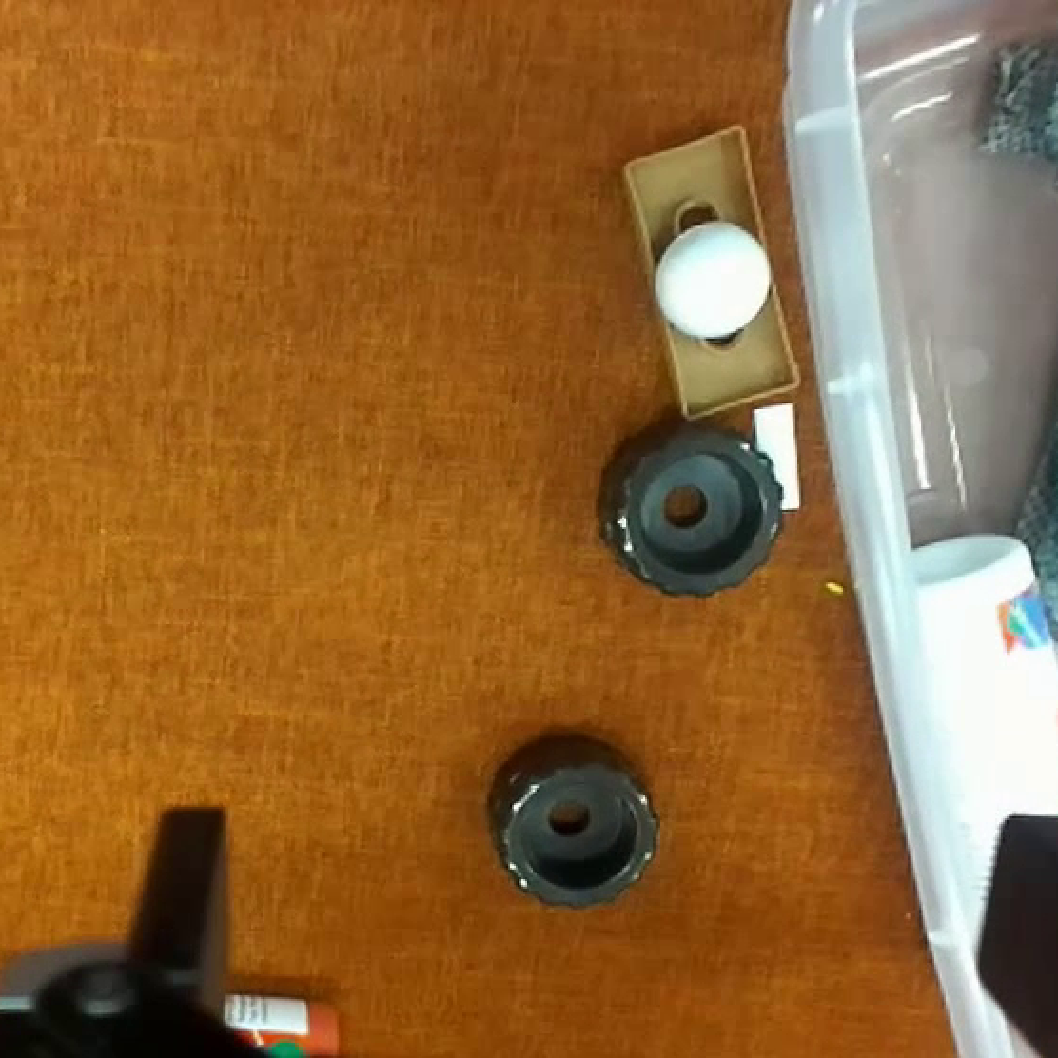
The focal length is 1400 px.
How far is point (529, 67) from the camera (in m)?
0.472
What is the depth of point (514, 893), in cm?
55.8
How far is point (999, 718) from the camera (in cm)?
45.6
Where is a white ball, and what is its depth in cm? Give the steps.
Pixel: (714, 263)
Opposite edges: (655, 279), (771, 279)
Apparent size = 771 - 655 = 116 px
True size ≈ 3.7 cm
Distance from the camera = focal length · true size / apparent size = 1400 · 3.7 / 116 = 44.7 cm
